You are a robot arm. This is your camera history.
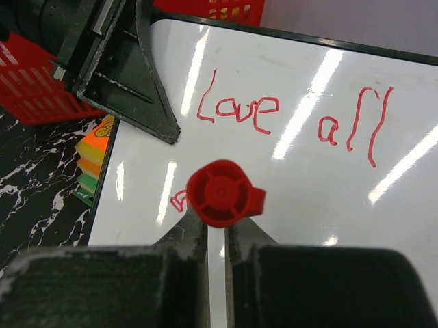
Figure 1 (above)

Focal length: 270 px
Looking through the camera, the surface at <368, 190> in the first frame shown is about 0.196 meters away.
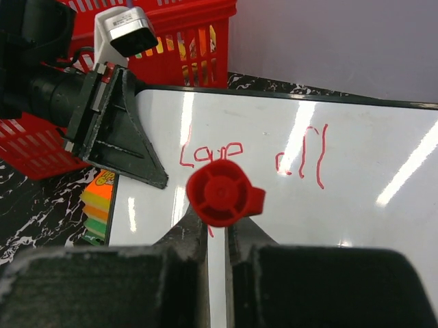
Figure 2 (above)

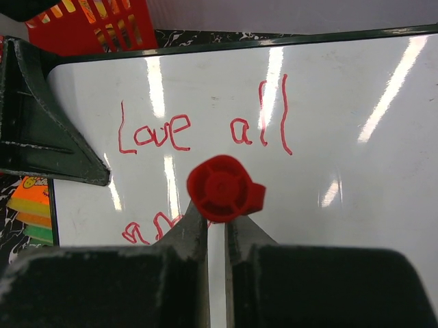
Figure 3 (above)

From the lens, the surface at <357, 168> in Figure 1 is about 0.197 meters away.
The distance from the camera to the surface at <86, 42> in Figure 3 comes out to 0.334 meters.
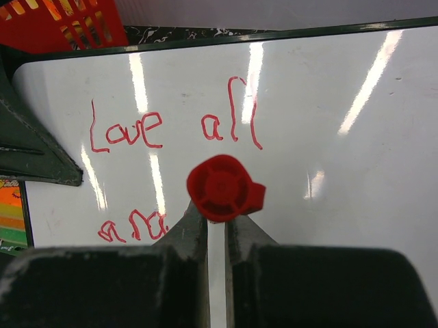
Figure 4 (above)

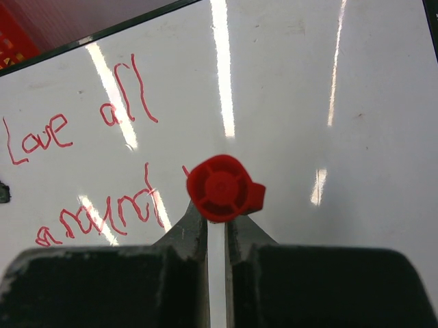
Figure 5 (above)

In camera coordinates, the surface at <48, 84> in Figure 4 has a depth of 0.247 meters.
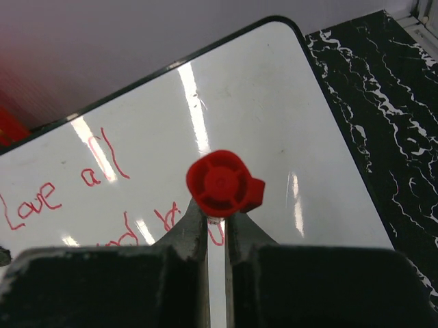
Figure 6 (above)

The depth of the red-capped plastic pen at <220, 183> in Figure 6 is 0.065 meters.
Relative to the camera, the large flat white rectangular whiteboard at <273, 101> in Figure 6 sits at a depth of 0.269 meters.
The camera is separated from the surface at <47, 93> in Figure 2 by 0.263 meters.
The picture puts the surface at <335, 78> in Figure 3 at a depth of 0.221 meters.
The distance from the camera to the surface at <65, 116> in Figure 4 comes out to 0.250 meters.
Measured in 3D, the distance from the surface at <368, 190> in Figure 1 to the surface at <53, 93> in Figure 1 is 0.427 meters.
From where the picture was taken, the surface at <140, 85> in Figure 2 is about 0.285 meters away.
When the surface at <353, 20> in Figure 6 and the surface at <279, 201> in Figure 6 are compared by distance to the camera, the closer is the surface at <279, 201> in Figure 6.
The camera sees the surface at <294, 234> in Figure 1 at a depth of 0.202 meters.
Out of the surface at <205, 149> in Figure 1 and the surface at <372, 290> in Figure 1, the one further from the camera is the surface at <205, 149> in Figure 1.
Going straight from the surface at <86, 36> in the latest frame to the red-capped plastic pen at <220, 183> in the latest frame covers 0.600 meters.
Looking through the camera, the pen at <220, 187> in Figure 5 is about 0.063 meters away.
